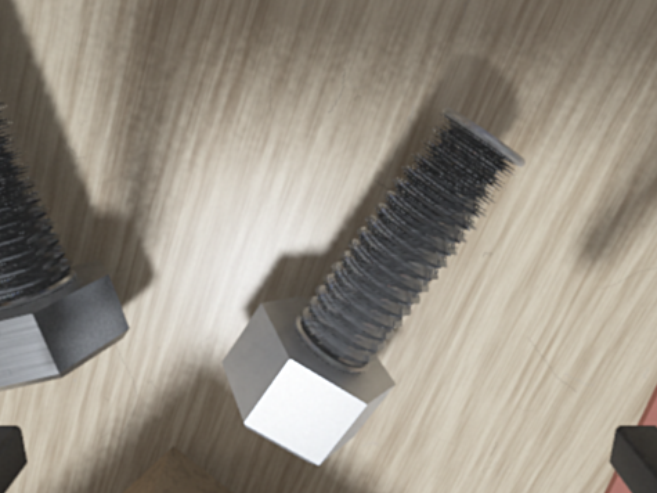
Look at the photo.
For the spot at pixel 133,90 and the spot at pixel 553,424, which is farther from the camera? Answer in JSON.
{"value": "spot at pixel 553,424"}

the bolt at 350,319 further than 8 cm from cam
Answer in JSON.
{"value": true}

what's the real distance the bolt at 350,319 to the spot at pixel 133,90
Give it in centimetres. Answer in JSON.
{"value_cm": 6.9}

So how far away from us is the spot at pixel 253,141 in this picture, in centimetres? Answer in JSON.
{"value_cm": 12.6}

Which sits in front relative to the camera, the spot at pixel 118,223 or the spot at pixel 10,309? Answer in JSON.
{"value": "spot at pixel 10,309"}

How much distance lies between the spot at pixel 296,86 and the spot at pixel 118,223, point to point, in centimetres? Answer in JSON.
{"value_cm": 5.4}

